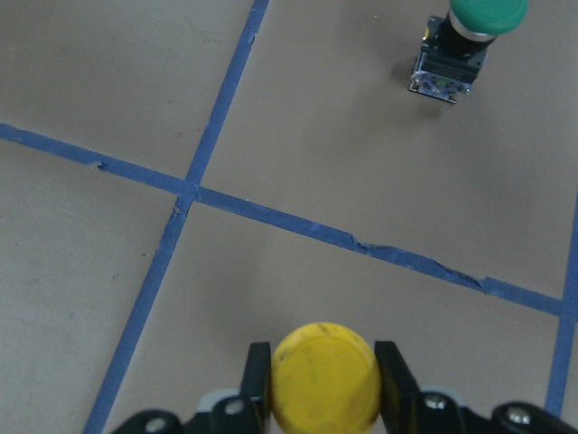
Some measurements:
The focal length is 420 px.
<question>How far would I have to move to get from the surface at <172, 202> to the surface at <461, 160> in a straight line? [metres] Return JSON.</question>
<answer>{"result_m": 0.180}</answer>
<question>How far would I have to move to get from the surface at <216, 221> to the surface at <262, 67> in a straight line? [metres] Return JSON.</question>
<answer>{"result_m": 0.106}</answer>
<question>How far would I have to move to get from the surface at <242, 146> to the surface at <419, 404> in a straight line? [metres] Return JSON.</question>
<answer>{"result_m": 0.191}</answer>
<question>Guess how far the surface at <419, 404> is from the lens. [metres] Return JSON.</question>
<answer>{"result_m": 0.112}</answer>
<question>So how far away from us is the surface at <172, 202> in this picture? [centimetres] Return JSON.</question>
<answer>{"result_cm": 25.6}</answer>
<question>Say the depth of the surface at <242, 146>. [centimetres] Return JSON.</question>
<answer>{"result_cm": 26.4}</answer>
